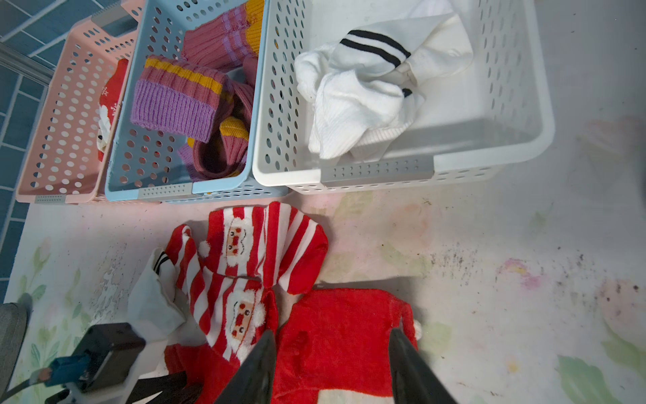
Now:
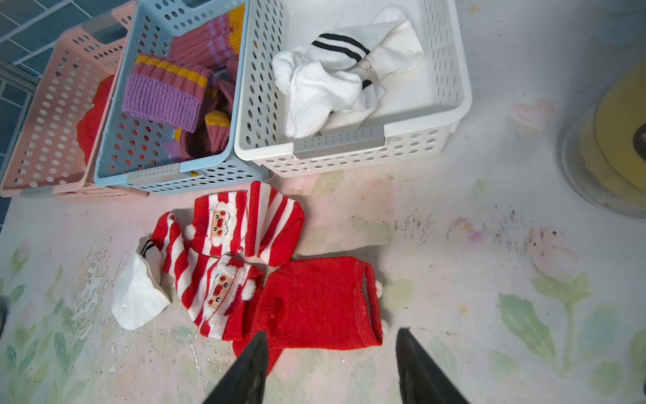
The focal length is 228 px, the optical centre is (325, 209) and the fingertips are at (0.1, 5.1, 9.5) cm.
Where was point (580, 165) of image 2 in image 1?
out of view
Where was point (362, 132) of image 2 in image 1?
[406, 163]
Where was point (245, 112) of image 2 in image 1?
[264, 127]
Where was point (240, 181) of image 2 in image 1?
[257, 196]
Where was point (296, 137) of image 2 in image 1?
[323, 158]
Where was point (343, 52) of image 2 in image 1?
[377, 54]
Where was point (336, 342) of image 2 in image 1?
[368, 386]
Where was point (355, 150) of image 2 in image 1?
[394, 181]
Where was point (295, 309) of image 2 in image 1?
[321, 346]
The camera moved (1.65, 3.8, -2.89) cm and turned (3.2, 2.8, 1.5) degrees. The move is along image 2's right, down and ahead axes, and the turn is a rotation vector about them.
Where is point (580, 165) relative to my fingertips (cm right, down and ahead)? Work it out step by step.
In image 1: out of view, so can't triangulate
Depth ~ 19.9 cm
Right of the camera ~ 22.4 cm
Down from the camera ~ -3.6 cm
Offset = (right, down, depth) - fingertips = (22.4, -3.6, 19.9) - (0.1, 5.1, 9.5) = (22.3, -8.7, 10.4) cm
Would closing now pinch that exact spot? no
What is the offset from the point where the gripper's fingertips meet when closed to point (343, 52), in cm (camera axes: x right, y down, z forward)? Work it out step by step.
In image 1: (377, 54)
Lens distortion: small, but non-square pixels can throw off triangulation
Depth ~ 25.6 cm
Right of the camera ~ 2.0 cm
Down from the camera ~ -16.5 cm
Offset = (right, down, depth) - fingertips = (2.0, -16.5, 25.6) - (0.1, 5.1, 9.5) = (1.9, -21.6, 16.1) cm
Would closing now pinch that exact spot? no
